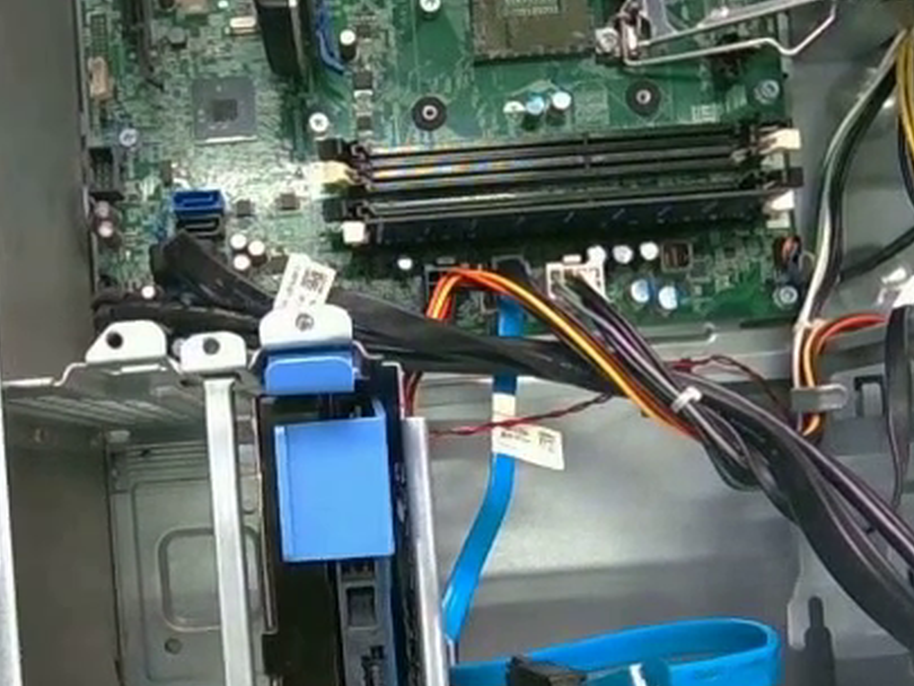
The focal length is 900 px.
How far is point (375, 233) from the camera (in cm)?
29.6
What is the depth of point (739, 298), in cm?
31.2
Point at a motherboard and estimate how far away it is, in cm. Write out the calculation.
Position in the image: (389, 93)
Edge pixels: (86, 115), (786, 115)
Size in the image = 786 - 86 = 700 px
Physical size ~ 24.6 cm
Depth = focal length * physical size / size in the image = 900 * 24.6 / 700 = 31.6 cm
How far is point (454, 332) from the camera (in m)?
0.25
